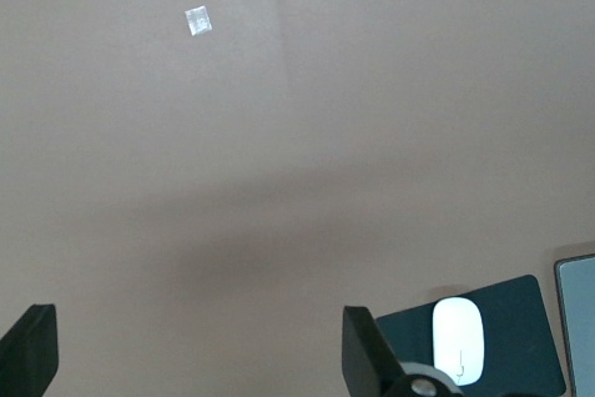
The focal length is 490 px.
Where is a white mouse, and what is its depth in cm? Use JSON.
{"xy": [458, 335], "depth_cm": 57.1}
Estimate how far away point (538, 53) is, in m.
0.555
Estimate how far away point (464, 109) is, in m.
0.565
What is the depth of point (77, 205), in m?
0.594
